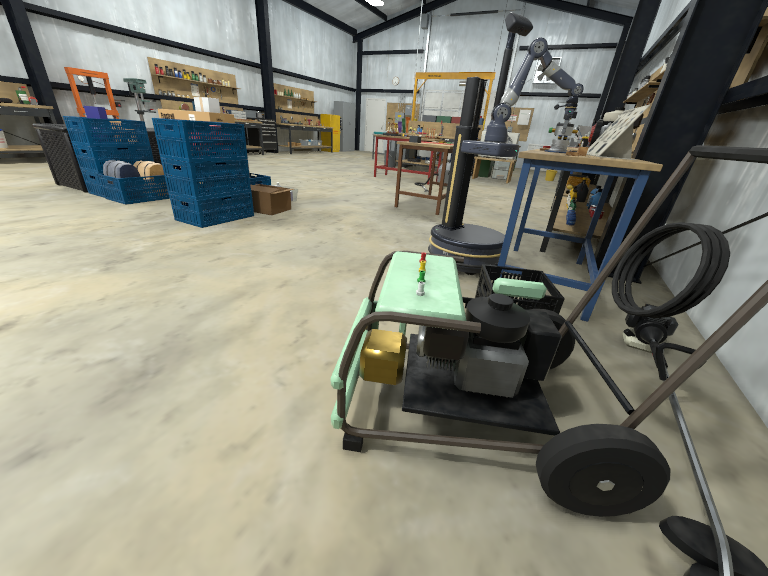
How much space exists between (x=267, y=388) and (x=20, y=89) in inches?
310.78

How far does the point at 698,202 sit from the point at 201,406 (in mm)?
3309

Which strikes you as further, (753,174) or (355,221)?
(355,221)

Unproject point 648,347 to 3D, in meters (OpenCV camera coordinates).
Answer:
(1.318, 0.296, 1.581)

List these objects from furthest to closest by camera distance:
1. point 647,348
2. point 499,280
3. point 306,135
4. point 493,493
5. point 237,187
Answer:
1. point 306,135
2. point 237,187
3. point 647,348
4. point 499,280
5. point 493,493

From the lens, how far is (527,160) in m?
1.69

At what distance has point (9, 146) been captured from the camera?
5.37 m

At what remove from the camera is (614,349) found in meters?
1.61

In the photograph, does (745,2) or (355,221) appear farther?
(355,221)

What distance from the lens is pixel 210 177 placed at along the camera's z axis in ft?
9.30

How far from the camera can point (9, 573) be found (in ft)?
2.25

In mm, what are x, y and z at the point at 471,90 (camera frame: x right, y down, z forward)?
(571, -1290, 2073)

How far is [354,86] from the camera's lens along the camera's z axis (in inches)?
534.90

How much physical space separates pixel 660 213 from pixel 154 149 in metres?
5.63

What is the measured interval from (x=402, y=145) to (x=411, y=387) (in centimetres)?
353.9

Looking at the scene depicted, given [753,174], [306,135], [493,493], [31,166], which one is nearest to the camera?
[493,493]

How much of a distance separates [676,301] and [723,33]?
7.420ft

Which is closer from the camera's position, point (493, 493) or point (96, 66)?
point (493, 493)

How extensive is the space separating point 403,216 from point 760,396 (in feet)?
10.26

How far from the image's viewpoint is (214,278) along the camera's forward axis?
6.580 ft

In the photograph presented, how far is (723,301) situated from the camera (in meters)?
1.67

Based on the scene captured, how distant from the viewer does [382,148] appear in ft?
45.95

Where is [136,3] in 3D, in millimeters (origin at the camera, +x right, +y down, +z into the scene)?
(-5189, -5965, 6655)
